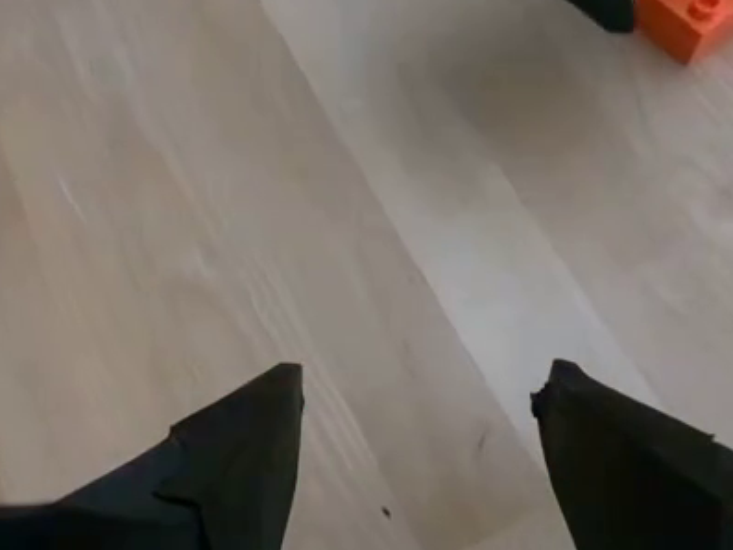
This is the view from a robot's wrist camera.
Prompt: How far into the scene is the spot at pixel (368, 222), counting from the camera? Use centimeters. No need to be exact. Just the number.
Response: 24

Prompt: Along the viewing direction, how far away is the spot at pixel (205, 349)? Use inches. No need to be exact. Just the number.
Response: 9

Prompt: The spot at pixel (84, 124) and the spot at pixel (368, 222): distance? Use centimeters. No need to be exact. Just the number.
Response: 15

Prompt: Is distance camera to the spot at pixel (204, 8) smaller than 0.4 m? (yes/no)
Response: yes

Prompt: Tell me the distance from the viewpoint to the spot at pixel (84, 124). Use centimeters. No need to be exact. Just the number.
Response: 28

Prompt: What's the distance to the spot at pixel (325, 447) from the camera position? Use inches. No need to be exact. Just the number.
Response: 8

